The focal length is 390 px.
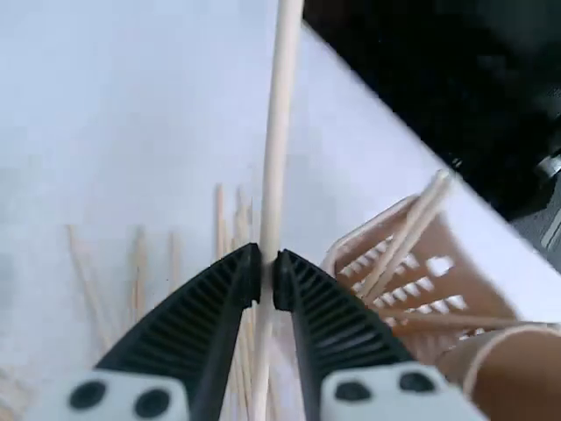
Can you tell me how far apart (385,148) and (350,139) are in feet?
0.124

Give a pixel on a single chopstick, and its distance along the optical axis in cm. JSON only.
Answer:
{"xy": [280, 124], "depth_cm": 13.3}

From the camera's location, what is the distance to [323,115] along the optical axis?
39.6cm

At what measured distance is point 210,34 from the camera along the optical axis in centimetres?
39.3

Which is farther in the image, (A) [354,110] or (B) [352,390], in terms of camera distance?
(A) [354,110]

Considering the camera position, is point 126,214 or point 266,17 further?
point 266,17

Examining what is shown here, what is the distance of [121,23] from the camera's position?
373mm

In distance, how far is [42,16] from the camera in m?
0.356

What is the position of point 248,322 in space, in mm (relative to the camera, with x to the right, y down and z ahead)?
(-32, 88, 313)

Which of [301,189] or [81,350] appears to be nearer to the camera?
[81,350]

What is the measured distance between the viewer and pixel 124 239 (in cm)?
31.2

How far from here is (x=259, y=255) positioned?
0.462 feet

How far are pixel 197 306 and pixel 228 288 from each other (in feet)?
0.038

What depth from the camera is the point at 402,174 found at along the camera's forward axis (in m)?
0.394

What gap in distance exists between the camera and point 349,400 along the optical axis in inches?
2.96

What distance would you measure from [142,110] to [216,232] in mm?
129

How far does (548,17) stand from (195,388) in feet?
2.019

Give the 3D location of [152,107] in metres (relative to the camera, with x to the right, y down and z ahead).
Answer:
(-0.121, -0.092, 0.354)
